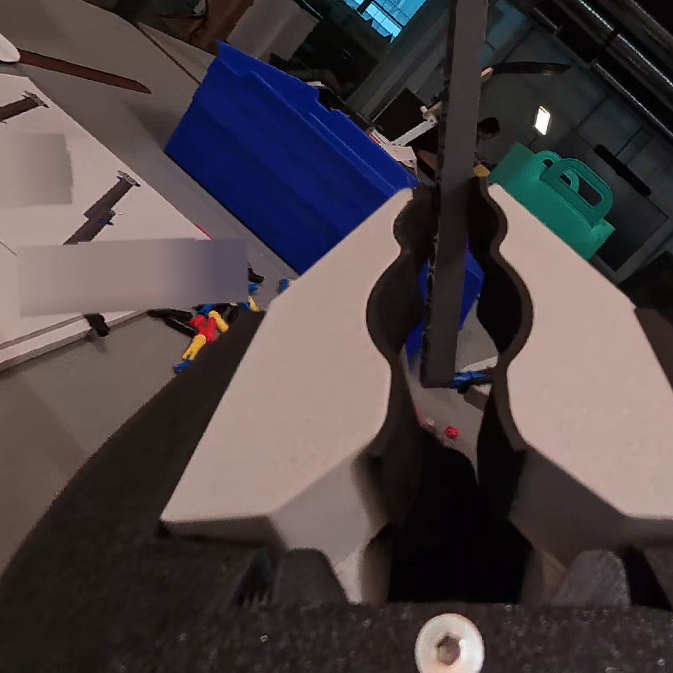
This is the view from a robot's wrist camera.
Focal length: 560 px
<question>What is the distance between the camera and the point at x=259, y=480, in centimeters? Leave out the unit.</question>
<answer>7.5</answer>
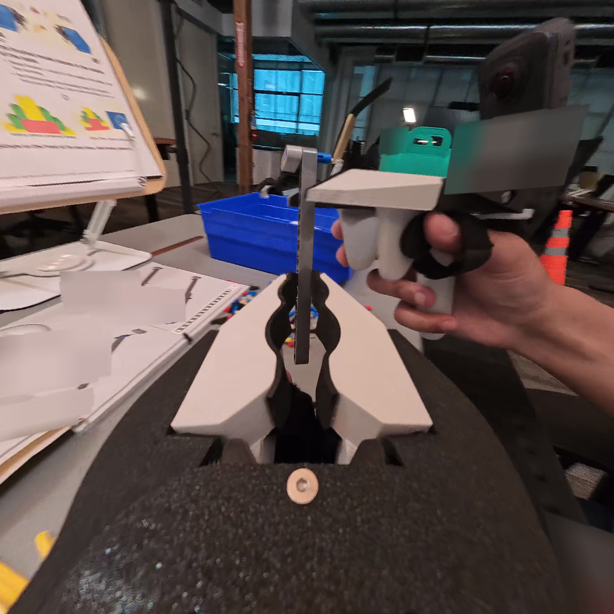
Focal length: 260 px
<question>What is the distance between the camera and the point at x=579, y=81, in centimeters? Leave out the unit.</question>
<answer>457.7</answer>
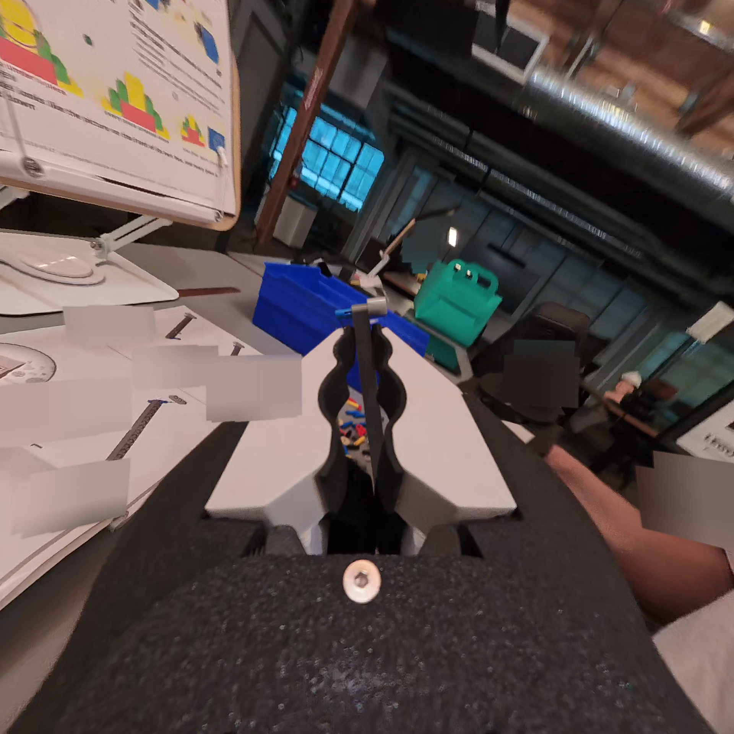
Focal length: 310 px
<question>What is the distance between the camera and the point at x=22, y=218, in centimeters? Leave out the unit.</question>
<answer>132.6</answer>
